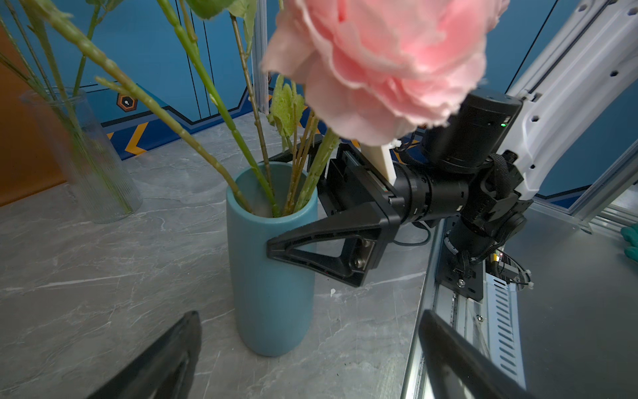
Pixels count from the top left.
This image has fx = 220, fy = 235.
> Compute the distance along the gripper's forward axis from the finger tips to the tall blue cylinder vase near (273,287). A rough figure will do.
8 centimetres
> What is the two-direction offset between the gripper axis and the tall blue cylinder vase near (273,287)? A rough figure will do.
3 centimetres to the left, then 7 centimetres down
